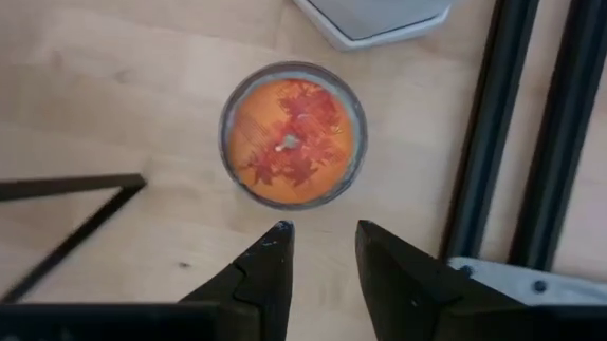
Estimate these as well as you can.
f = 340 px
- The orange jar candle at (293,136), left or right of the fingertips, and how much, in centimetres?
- 0.9 centimeters left
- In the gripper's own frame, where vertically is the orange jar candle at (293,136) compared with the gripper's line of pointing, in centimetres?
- 1.0 centimeters up
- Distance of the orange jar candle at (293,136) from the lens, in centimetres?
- approximately 18.8 centimeters
